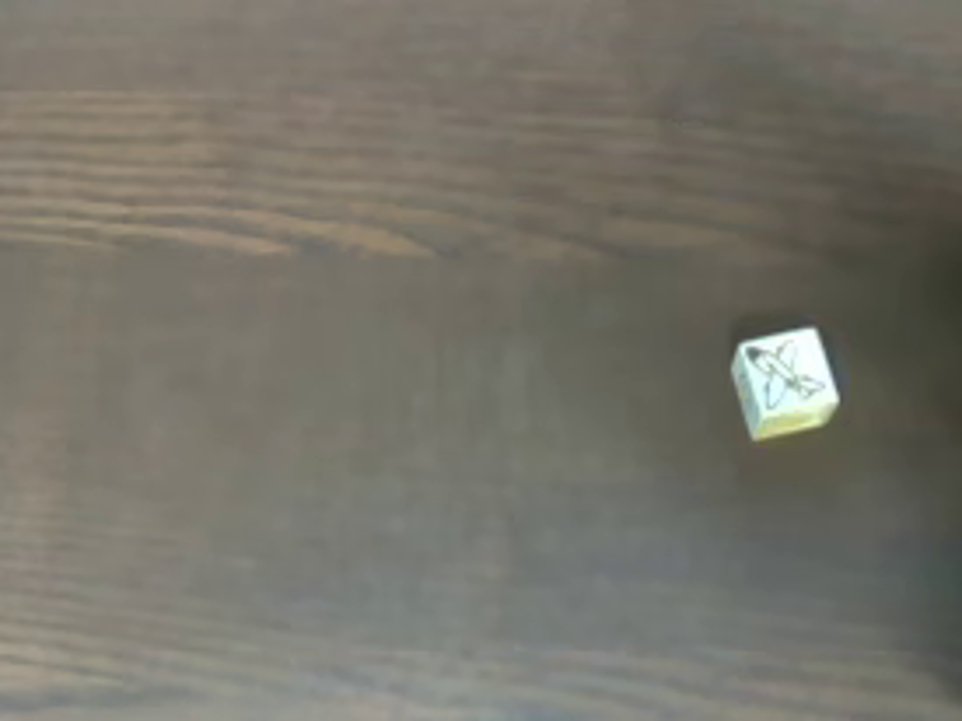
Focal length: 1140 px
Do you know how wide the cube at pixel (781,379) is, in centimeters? 3.3 cm
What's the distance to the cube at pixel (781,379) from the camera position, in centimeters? 41.7 cm
